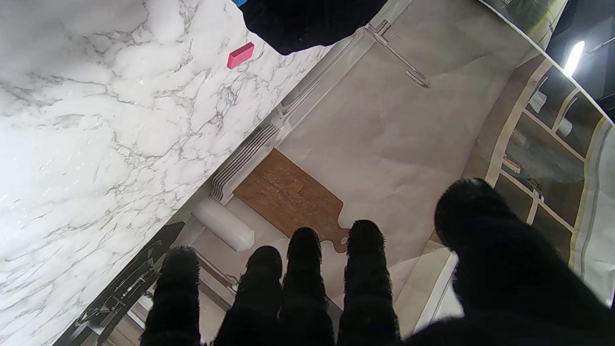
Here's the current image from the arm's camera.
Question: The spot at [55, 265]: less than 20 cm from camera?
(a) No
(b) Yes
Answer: a

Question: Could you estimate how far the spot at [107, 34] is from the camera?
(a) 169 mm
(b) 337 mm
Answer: a

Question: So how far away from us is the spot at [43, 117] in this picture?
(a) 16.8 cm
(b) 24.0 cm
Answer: a

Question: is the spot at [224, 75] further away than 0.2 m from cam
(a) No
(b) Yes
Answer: b

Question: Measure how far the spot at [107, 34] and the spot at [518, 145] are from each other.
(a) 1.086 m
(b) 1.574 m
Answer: a

